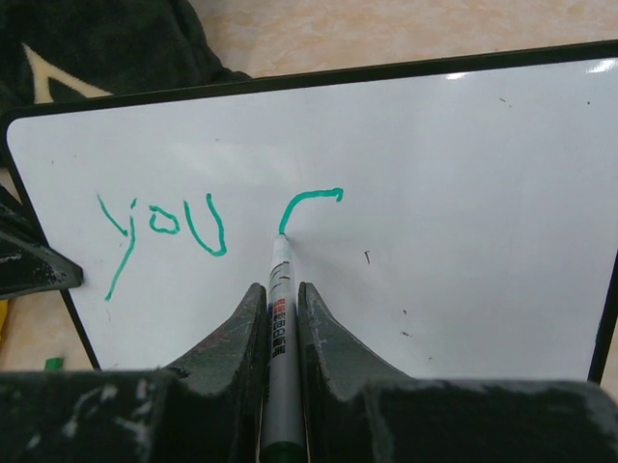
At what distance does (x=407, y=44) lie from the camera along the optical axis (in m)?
0.443

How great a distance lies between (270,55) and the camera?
1.547 feet

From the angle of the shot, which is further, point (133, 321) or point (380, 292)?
point (133, 321)

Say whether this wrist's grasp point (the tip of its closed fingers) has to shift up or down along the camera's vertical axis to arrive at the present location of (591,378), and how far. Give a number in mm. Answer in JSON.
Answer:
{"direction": "down", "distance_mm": 50}

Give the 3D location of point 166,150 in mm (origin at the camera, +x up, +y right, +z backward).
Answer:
(38, -68, -197)

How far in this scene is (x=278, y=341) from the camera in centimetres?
10.3

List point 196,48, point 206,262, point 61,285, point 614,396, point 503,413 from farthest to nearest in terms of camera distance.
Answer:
point 196,48 > point 614,396 > point 61,285 > point 206,262 > point 503,413

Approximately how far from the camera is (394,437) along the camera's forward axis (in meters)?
0.031

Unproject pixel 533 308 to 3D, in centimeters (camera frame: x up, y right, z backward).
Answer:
(-3.6, 10.4, -19.5)

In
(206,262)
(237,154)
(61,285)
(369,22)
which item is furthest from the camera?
(369,22)

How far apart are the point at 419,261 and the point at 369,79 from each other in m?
0.085

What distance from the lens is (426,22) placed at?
45.3 centimetres

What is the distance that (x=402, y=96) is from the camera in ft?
0.546

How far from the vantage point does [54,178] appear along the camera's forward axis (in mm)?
217

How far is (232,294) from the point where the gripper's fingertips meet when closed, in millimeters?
87

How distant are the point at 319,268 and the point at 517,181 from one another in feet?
0.316

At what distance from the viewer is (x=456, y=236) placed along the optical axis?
18.7cm

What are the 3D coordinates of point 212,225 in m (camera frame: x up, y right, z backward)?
(0.003, -0.049, -0.211)

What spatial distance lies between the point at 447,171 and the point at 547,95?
0.146ft

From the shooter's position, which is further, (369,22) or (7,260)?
(369,22)

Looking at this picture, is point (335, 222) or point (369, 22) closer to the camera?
point (335, 222)

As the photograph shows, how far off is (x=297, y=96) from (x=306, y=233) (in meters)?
0.064

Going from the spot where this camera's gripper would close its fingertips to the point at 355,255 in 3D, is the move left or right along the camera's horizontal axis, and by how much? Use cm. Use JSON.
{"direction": "right", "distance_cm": 3.0}

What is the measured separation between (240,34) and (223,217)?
37.3 centimetres

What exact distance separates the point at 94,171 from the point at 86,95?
19.8cm

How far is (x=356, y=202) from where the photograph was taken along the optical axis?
19.0cm

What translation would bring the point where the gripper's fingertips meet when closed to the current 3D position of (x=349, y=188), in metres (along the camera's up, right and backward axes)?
(0.041, 0.026, -0.039)
